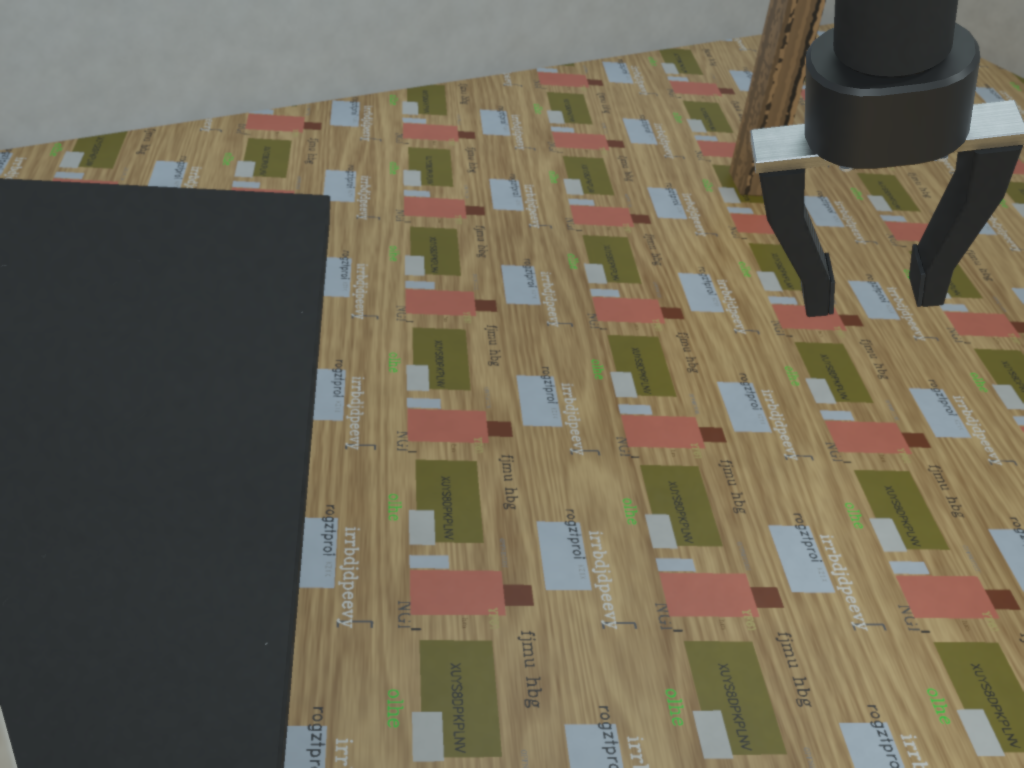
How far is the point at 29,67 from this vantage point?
2333 millimetres

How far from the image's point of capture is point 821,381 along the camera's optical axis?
204.5 centimetres

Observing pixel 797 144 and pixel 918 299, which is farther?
pixel 918 299

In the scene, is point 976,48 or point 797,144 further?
point 797,144

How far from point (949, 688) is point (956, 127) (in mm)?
1281

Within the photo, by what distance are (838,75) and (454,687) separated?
3.794 feet

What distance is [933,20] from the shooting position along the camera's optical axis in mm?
387

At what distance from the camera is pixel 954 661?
5.125 feet

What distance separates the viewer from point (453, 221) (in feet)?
7.728

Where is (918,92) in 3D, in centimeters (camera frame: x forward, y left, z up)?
(40.2, -14.0, 10.1)

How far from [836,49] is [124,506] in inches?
18.19

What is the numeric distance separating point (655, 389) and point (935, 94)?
1.580 meters

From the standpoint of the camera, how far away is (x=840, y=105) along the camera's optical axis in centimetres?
41.2

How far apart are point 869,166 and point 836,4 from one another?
0.196 ft

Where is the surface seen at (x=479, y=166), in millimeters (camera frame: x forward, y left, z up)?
(2558, 72, 479)

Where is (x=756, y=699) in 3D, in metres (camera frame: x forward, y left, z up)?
(1.478, -0.311, -0.401)

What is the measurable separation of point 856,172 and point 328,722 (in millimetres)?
1918

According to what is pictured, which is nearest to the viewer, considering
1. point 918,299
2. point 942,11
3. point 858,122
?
point 942,11

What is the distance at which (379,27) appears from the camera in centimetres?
271.0

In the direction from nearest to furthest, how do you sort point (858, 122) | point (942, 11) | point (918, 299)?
1. point (942, 11)
2. point (858, 122)
3. point (918, 299)

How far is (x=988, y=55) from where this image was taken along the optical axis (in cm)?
341.6

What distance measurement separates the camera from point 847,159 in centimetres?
42.7
